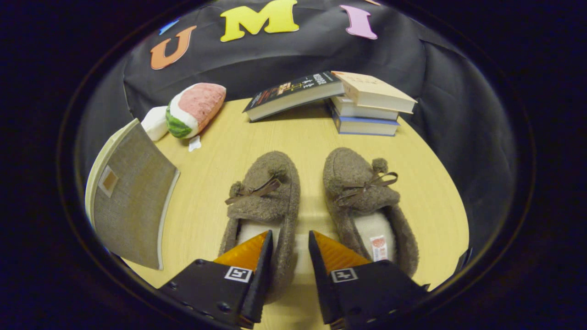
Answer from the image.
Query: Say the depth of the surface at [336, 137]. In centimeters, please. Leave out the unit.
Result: 31.0
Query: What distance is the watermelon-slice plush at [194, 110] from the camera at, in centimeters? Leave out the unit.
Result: 28.3
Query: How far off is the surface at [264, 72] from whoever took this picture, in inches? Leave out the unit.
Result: 19.5
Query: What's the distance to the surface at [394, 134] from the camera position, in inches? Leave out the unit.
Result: 12.4
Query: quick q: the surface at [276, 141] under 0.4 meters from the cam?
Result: Yes
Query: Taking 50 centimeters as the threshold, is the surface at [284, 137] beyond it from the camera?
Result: No
